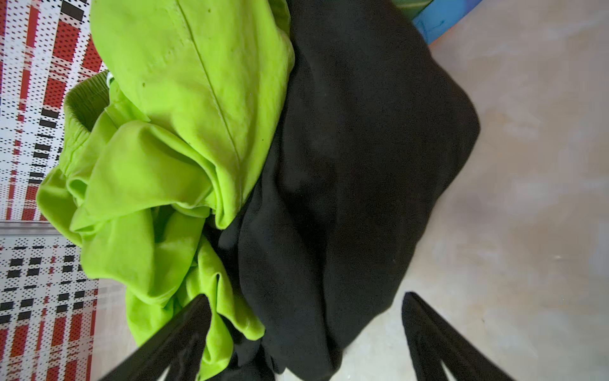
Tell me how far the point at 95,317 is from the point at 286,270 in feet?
2.790

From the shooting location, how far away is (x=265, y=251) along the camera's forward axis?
0.120m

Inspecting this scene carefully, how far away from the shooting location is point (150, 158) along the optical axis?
10.7 cm

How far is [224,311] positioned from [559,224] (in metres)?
0.180

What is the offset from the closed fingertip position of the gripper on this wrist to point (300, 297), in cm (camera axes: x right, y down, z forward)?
(-0.3, 0.5, 2.0)

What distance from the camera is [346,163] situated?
0.341 ft

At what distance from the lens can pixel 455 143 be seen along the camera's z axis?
0.353 feet

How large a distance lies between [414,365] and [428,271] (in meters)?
0.061

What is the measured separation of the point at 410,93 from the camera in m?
0.101

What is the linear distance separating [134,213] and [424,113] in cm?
15.5

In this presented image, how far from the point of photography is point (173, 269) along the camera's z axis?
13.2cm

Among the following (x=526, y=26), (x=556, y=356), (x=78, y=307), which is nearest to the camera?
(x=556, y=356)

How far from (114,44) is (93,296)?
3.073ft

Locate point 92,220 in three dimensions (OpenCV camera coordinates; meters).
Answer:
(-0.112, 0.017, 0.111)

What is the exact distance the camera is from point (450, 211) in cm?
13.1

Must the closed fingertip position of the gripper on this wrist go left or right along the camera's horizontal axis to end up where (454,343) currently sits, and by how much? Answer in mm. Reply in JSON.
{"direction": "right", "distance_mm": 46}

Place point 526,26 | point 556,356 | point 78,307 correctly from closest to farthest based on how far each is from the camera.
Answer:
point 556,356 < point 526,26 < point 78,307

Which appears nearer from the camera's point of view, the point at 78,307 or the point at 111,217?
the point at 111,217

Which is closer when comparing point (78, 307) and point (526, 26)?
point (526, 26)

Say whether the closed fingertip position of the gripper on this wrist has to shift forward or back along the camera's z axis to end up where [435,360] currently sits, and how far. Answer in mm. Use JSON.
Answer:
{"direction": "back", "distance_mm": 18}

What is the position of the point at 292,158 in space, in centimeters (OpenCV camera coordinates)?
(-0.8, -1.4, 11.8)

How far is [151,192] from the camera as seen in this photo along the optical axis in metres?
0.106

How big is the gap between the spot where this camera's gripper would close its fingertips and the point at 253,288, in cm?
4.2

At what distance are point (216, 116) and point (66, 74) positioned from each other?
19.33 inches

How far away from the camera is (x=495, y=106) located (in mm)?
124

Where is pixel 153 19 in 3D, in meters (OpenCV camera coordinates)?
(-0.078, -0.079, 0.108)
